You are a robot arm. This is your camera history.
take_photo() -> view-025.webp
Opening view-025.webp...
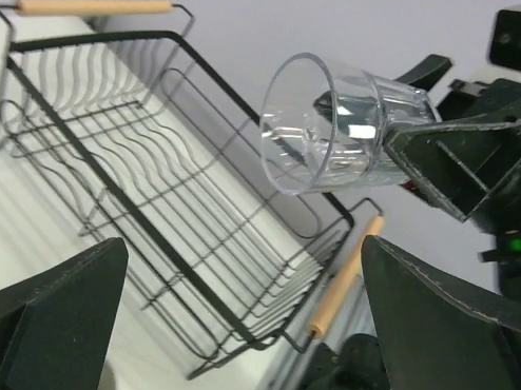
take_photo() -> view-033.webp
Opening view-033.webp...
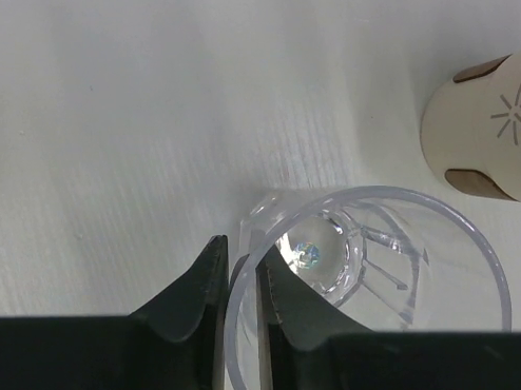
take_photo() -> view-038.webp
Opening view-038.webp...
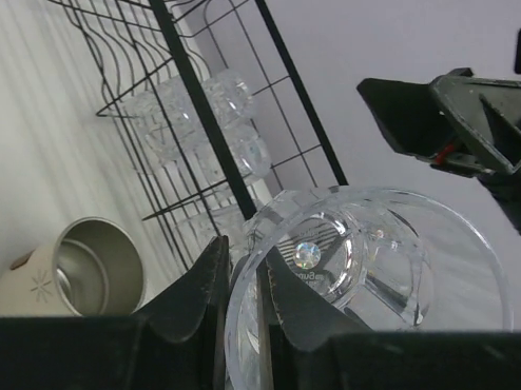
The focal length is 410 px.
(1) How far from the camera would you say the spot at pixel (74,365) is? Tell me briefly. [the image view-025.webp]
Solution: That's 10.3 cm.
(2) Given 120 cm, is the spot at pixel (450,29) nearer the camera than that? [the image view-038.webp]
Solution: yes
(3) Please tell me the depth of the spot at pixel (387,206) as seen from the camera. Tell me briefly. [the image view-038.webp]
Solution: The camera is 14.2 cm from the spot at pixel (387,206).
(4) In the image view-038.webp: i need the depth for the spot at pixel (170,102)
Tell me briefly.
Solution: 40.4 cm.
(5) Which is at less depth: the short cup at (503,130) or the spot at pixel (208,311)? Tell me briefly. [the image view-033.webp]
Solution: That would be the spot at pixel (208,311).
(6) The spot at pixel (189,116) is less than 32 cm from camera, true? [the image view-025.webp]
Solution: no
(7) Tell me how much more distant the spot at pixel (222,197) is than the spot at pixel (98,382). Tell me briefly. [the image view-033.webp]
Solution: Depth difference is 16.4 cm.
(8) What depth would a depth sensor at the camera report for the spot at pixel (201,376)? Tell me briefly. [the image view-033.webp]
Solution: Looks like 6.9 cm.
